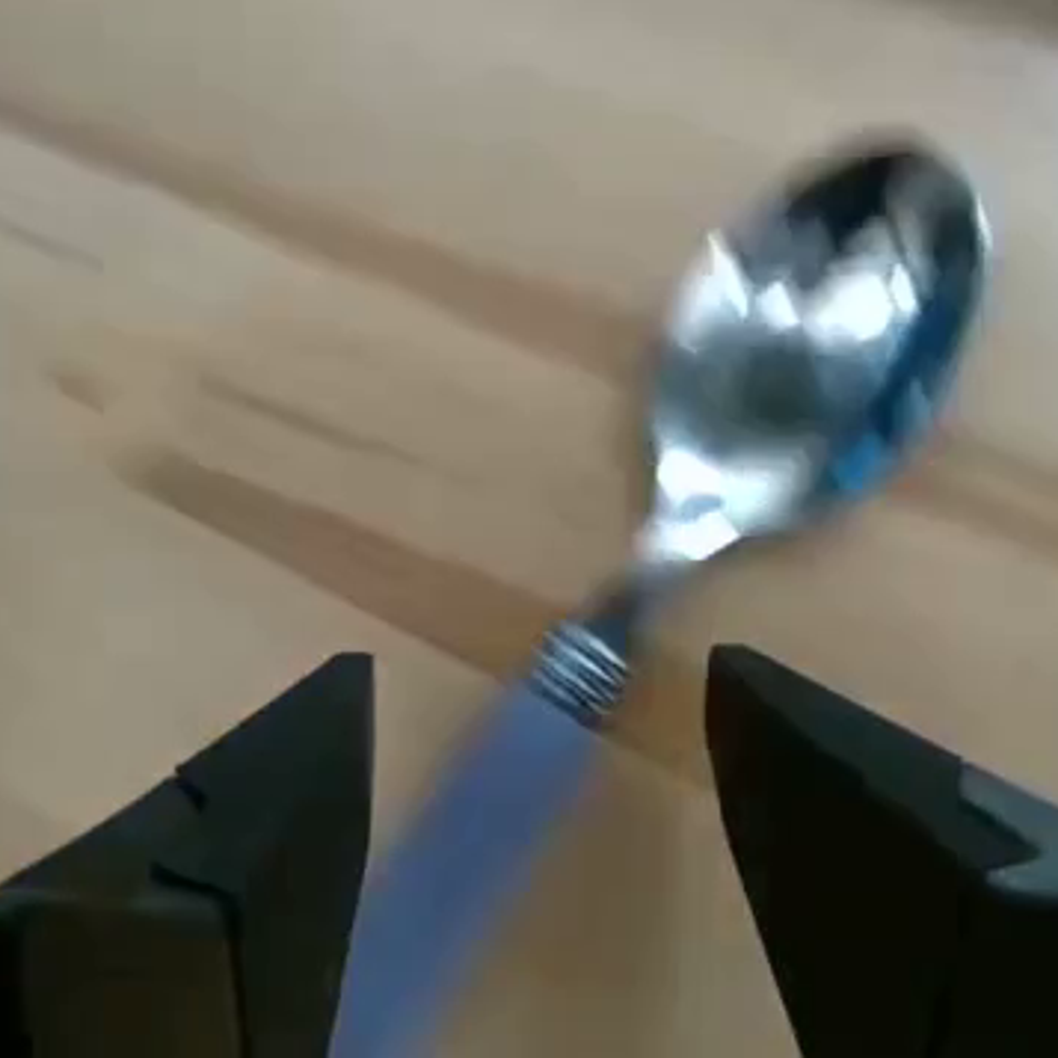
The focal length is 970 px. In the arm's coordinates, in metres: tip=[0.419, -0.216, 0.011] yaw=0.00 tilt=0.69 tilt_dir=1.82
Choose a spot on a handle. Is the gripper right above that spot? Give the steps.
Handle: pixel (526, 745)
Going straight down, the gripper lands at: (557, 704)
Offset right in the image ≈ -0.004 m
Offset up in the image ≈ -0.005 m
Image right, in the arm's axes = (cos(yaw), sin(yaw)) = (cos(0.00), sin(0.00)) = (1.000, 0.000)
Image up, in the arm's axes = (-sin(yaw), cos(yaw)) = (0.000, 1.000)
Move = offset right × image right + offset up × image up = -0.004 × (1.000, 0.000) + (-0.005) × (0.000, 1.000) = (-0.004, -0.005) m
Target = tip + move = (0.419, -0.216) + (-0.004, -0.005) = (0.415, -0.221) m
Distance to move = √((-0.004)² + (-0.005)²) = 0.006 m
Lined up (within 0.02 m)? 0.006 < 0.02, so yes
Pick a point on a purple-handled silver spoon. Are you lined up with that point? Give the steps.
Purple-handled silver spoon: pixel (792, 321)
Going straight down, the gripper lands at: (557, 704)
Offset right in the image ≈ 0.032 m
Offset up in the image ≈ 0.047 m
Image right, in the arm's axes = (cos(yaw), sin(yaw)) = (cos(0.00), sin(0.00)) = (1.000, 0.000)
Image up, in the arm's axes = (-sin(yaw), cos(yaw)) = (0.000, 1.000)
Move = offset right × image right + offset up × image up = 0.032 × (1.000, 0.000) + 0.047 × (0.000, 1.000) = (0.032, 0.047) m
Target = tip + move = (0.419, -0.216) + (0.032, 0.047) = (0.451, -0.169) m
Distance to move = √(0.032² + 0.047²) = 0.057 m
Lined up (within 0.02 m)? 0.057 ≥ 0.02, so no
